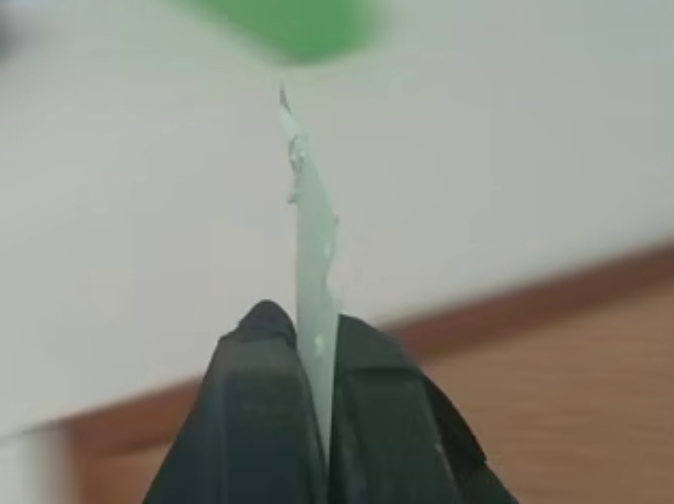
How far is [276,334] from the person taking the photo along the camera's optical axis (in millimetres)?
84

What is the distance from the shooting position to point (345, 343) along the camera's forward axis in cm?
8.4

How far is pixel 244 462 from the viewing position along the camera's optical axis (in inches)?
2.60

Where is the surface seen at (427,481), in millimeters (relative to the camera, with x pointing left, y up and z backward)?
(-7, -18, -67)

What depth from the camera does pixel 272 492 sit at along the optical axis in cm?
6.4

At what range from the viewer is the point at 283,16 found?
17.08 inches

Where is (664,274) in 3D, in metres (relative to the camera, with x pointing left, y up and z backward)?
(-0.101, -0.007, -0.278)

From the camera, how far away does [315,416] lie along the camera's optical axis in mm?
74

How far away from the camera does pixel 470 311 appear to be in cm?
26.4

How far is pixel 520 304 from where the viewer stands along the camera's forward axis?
0.873 ft

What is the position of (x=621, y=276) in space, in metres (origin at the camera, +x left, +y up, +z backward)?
(-0.088, -0.008, -0.277)

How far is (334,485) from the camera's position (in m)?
0.067
